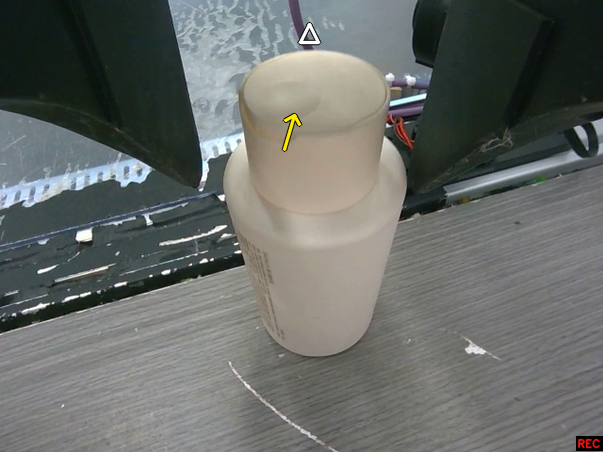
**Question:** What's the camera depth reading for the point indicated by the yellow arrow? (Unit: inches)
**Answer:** 4.1

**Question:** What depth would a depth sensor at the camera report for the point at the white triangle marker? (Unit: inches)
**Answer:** 17.5

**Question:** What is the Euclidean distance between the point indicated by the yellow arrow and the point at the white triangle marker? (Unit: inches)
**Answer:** 15.5

